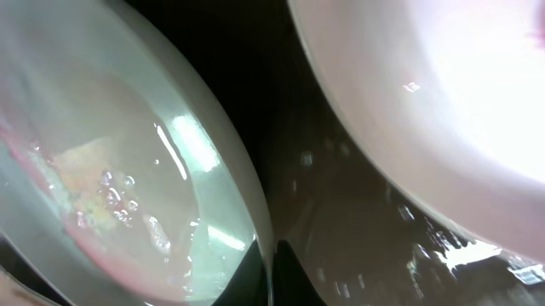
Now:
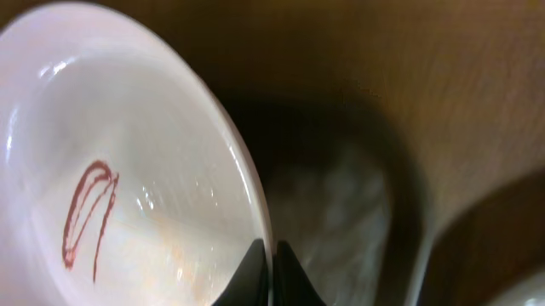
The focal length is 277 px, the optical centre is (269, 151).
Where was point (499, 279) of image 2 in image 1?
out of view
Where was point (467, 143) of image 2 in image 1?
out of view
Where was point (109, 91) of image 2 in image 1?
out of view
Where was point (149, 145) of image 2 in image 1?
out of view
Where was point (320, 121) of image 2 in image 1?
out of view
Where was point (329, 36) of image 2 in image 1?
out of view
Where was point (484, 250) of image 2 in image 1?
out of view
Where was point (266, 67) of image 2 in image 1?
out of view
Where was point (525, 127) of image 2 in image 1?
out of view
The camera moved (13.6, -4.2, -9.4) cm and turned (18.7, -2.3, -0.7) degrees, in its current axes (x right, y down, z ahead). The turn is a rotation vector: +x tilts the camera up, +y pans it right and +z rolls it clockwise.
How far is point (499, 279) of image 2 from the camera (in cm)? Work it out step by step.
Same point in image 1: out of view, so can't triangulate
Depth by eye: about 10.7 cm
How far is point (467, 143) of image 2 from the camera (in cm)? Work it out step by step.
Same point in image 1: out of view, so can't triangulate
Depth by eye: about 10.9 cm
